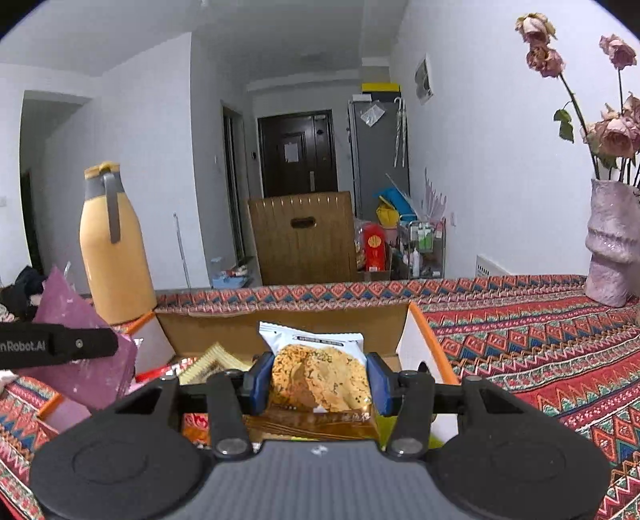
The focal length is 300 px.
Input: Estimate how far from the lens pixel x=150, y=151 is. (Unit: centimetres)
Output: About 229.9 cm
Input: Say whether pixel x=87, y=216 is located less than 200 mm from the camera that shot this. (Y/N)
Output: N
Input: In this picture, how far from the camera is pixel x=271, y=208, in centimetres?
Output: About 107.1 cm
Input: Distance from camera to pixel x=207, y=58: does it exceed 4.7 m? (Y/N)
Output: N
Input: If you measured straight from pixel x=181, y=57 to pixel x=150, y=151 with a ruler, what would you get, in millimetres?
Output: About 1010 mm
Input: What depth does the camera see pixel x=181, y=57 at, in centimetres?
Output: About 195.8 cm
